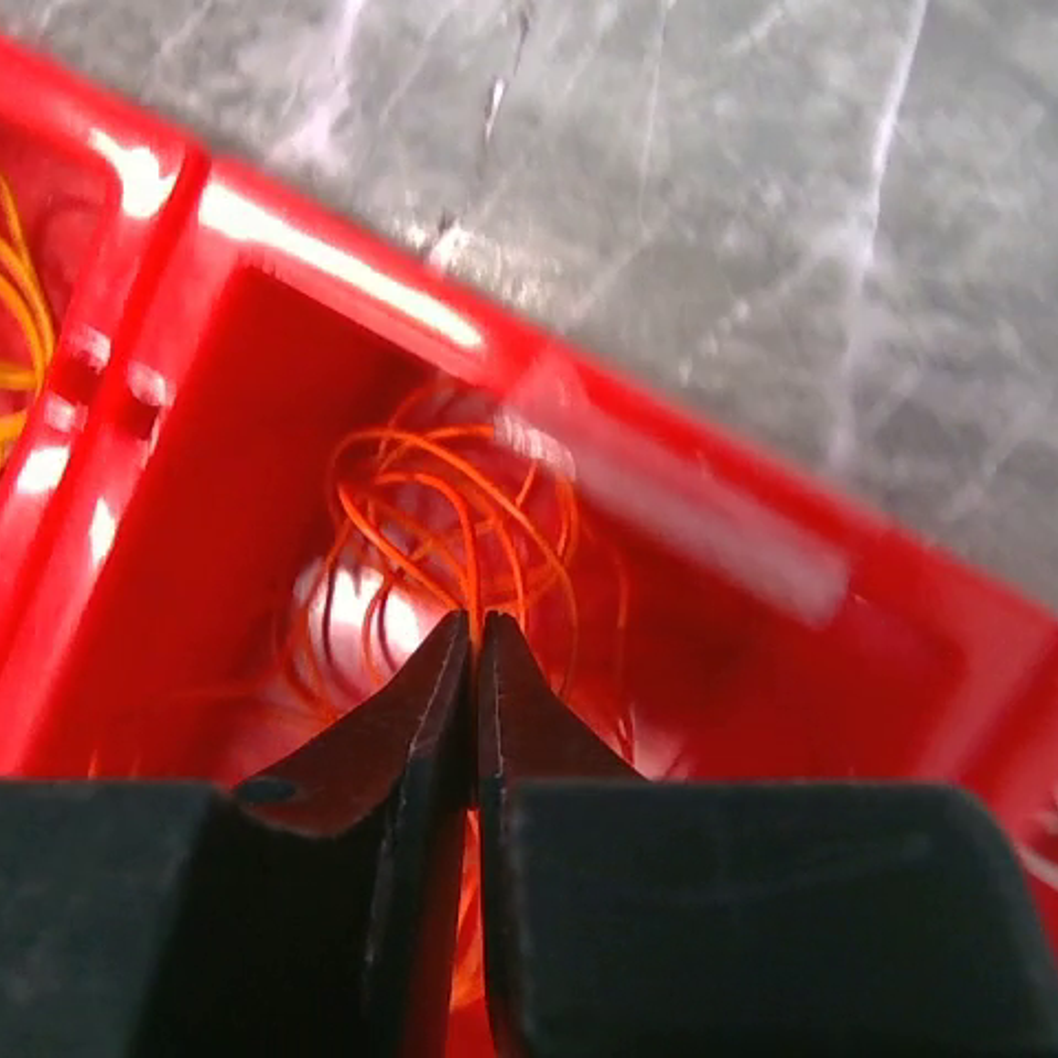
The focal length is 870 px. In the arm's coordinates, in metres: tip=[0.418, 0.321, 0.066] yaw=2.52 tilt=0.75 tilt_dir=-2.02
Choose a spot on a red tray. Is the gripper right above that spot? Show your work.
Red tray: at (241, 325)
Spot straight below the gripper: (518, 583)
Error right in the image ≈ -0.025 m
Error up in the image ≈ 0.050 m
Image right, in the arm's axes = (cos(yaw), sin(yaw)) = (cos(2.52), sin(2.52)) = (-0.813, 0.582)
Image up, in the arm's axes = (-sin(yaw), cos(yaw)) = (-0.582, -0.813)
Move = error right * image right + error up * image up = -0.025 * (-0.813, 0.582) + 0.050 * (-0.582, -0.813) = (-0.009, -0.055) m
Goal = tip + move = (0.418, 0.321) + (-0.009, -0.055) = (0.409, 0.266) m
Length of the move = sqrt((-0.009)^2 + (-0.055)^2) = 0.056 m
Lined up (within 0.02 m)? 0.056 >= 0.02, so no
